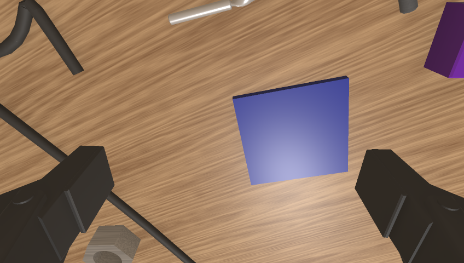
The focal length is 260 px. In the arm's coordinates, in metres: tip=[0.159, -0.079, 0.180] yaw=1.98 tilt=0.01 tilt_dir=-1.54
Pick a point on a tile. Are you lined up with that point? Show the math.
Tile: pixel (295, 130)
Going straight down, the gripper lands at: (236, 90)
Error right in the image ≈ 0.039 m
Error up in the image ≈ -0.026 m
Image right, in the arm's axes = (cos(yaw), sin(yaw)) = (cos(1.98), sin(1.98)) = (-0.398, 0.917)
Image up, in the arm's axes = (-sin(yaw), cos(yaw)) = (-0.917, -0.398)
Move = error right * image right + error up * image up = 0.039 * (-0.398, 0.917) + (-0.026) * (-0.917, -0.398) = (0.008, 0.046) m
New position = tip + move = (0.159, -0.079) + (0.008, 0.046) = (0.167, -0.033) m
Distance to move = sqrt(0.008^2 + 0.046^2) = 0.047 m
Lined up (within 0.02 m)? 0.047 >= 0.02, so no
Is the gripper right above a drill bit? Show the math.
Drill bit: pixel (206, 10)
Going straight down, the gripper lands at: (236, 90)
Error right in the image ≈ -0.017 m
Error up in the image ≈ 0.047 m
Image right, in the arm's axes = (cos(yaw), sin(yaw)) = (cos(1.98), sin(1.98)) = (-0.398, 0.917)
Image up, in the arm's axes = (-sin(yaw), cos(yaw)) = (-0.917, -0.398)
Move = error right * image right + error up * image up = -0.017 * (-0.398, 0.917) + 0.047 * (-0.917, -0.398) = (-0.036, -0.034) m
New position = tip + move = (0.159, -0.079) + (-0.036, -0.034) = (0.123, -0.113) m
Distance to move = sqrt((-0.036)^2 + (-0.034)^2) = 0.050 m
Lined up (within 0.02 m)? 0.050 >= 0.02, so no
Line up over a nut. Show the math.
Nut: pixel (112, 243)
Going straight down, the gripper lands at: (236, 90)
Error right in the image ≈ -0.100 m
Error up in the image ≈ -0.125 m
Image right, in the arm's axes = (cos(yaw), sin(yaw)) = (cos(1.98), sin(1.98)) = (-0.398, 0.917)
Image up, in the arm's axes = (-sin(yaw), cos(yaw)) = (-0.917, -0.398)
Move = error right * image right + error up * image up = -0.100 * (-0.398, 0.917) + (-0.125) * (-0.917, -0.398) = (0.154, -0.042) m
New position = tip + move = (0.159, -0.079) + (0.154, -0.042) = (0.313, -0.121) m
Distance to move = sqrt(0.154^2 + (-0.042)^2) = 0.160 m
Already lined up (within 0.02 m)? 0.160 >= 0.02, so no
